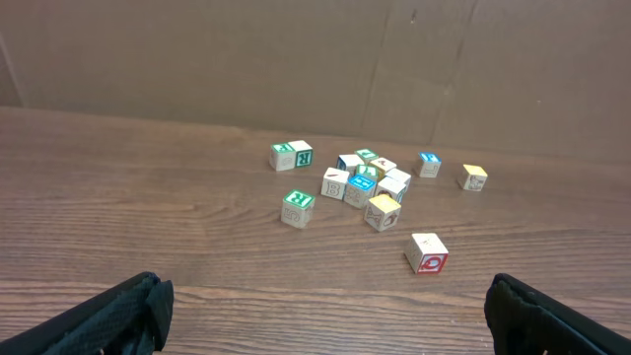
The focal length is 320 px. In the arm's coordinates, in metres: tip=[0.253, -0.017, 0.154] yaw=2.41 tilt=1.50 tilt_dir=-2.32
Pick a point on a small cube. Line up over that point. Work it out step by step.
Small cube: pixel (382, 213)
Where the gripper would land: below the picture
Offset right in the picture: about 0.099 m
Offset up in the picture: about 0.241 m
Picture right, in the arm's axes = (cos(yaw), sin(yaw)) = (cos(2.41), sin(2.41)) = (-0.744, 0.668)
Picture up, in the arm's axes = (-sin(yaw), cos(yaw)) = (-0.668, -0.744)
Move = offset right * picture right + offset up * picture up = 0.099 * (-0.744, 0.668) + 0.241 * (-0.668, -0.744) = (-0.235, -0.113) m
New position = tip + move = (0.253, -0.017) + (-0.235, -0.113) = (0.018, -0.130) m
Distance to move = sqrt((-0.235)^2 + (-0.113)^2) = 0.261 m
Lined up already (within 0.02 m)? 0.261 >= 0.02, so no
